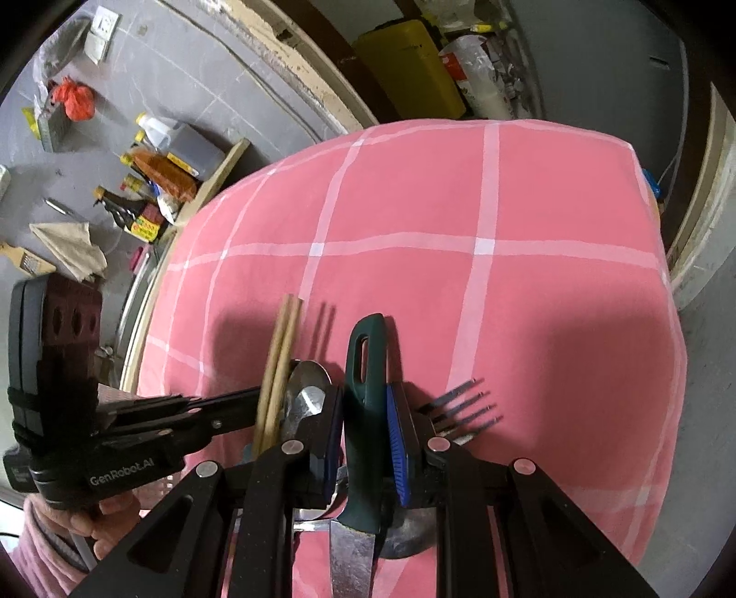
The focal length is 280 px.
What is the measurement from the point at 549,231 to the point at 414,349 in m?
0.086

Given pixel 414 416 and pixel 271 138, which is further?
pixel 271 138

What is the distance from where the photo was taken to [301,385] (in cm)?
13.8

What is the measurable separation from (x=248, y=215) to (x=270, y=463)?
0.720 feet

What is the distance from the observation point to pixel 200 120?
16.63 inches

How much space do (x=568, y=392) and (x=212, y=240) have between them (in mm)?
311

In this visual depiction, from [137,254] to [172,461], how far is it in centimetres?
92.4

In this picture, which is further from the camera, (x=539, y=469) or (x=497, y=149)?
(x=497, y=149)

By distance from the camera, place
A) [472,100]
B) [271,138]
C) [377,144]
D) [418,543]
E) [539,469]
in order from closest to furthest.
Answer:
[539,469], [418,543], [377,144], [271,138], [472,100]

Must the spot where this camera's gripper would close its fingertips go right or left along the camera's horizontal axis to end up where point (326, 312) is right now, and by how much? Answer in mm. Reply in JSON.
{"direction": "left", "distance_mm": 22}

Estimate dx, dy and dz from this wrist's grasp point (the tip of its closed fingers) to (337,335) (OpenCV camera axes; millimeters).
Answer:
(-15, -29, 22)

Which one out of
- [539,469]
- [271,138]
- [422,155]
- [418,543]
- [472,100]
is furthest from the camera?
[472,100]

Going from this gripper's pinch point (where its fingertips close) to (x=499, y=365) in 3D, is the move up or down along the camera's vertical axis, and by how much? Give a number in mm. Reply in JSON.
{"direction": "up", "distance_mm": 19}

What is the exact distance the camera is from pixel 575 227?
100 mm

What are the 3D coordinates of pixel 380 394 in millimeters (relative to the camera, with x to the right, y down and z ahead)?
(7, 31, 116)

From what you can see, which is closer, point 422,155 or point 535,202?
point 535,202

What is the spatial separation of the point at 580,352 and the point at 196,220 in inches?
16.95

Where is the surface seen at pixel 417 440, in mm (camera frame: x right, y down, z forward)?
(17, 38, 83)

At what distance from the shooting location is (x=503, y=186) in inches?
4.89

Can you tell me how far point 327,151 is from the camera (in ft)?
0.688

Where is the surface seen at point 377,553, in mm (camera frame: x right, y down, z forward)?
(6, 105, 96)

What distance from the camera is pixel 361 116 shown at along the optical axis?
16.24 inches

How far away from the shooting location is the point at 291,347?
0.488 ft

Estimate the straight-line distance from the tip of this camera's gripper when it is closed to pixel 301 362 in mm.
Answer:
39

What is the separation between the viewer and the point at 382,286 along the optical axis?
0.144m

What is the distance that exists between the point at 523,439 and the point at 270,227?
0.695ft

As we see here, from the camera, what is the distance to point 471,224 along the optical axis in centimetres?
12.8
